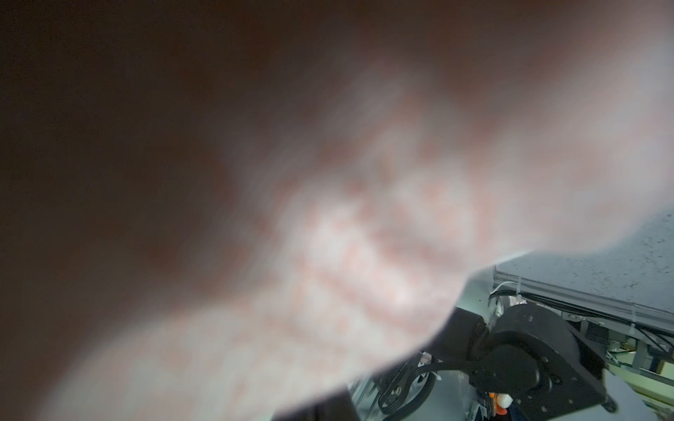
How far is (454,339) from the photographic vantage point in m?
0.264

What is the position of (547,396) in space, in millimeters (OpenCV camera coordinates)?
(186, 149, 198)

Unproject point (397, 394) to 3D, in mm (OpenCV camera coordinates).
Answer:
(74, 185, 251)

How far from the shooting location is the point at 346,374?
6.9 cm

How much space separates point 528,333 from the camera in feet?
0.703

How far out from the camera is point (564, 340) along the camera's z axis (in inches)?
8.21

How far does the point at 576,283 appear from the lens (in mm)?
546

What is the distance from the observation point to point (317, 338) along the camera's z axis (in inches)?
4.72

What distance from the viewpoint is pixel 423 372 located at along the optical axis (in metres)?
0.266

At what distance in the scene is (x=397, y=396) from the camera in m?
0.251

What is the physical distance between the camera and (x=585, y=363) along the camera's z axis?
0.664 ft

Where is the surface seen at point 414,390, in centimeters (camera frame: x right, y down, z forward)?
(10.1, 19.7, 27.1)
